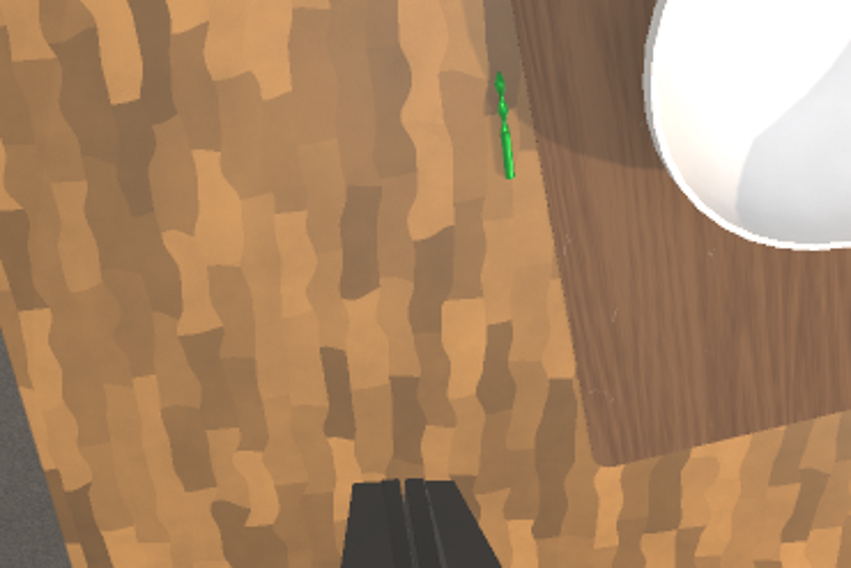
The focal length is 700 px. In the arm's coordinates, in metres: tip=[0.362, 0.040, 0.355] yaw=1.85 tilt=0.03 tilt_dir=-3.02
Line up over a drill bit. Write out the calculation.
Drill bit: pixel (504, 127)
Where the gripper would land: (334, 101)
Error right in the image ≈ 0.088 m
Error up in the image ≈ -0.013 m
Image right, in the arm's axes = (cos(yaw), sin(yaw)) = (cos(1.85), sin(1.85)) = (-0.276, 0.961)
Image up, in the arm's axes = (-sin(yaw), cos(yaw)) = (-0.961, -0.276)
Move = error right × image right + error up × image up = 0.088 × (-0.276, 0.961) + (-0.013) × (-0.961, -0.276) = (-0.012, 0.088) m
Goal = tip + move = (0.362, 0.040) + (-0.012, 0.088) = (0.350, 0.128) m
Distance to move = √((-0.012)² + 0.088²) = 0.089 m
Already lined up (within 0.02 m)? 0.089 ≥ 0.02, so no
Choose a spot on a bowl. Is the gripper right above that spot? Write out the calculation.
Bowl: pixel (799, 42)
Where the gripper would land: (334, 101)
Error right in the image ≈ 0.230 m
Error up in the image ≈ 0.028 m
Image right, in the arm's axes = (cos(yaw), sin(yaw)) = (cos(1.85), sin(1.85)) = (-0.276, 0.961)
Image up, in the arm's axes = (-sin(yaw), cos(yaw)) = (-0.961, -0.276)
Move = error right × image right + error up × image up = 0.230 × (-0.276, 0.961) + 0.028 × (-0.961, -0.276) = (-0.090, 0.213) m
Goal = tip + move = (0.362, 0.040) + (-0.090, 0.213) = (0.272, 0.253) m
Distance to move = √((-0.090)² + 0.213²) = 0.231 m
Lined up (within 0.02 m)? 0.231 ≥ 0.02, so no
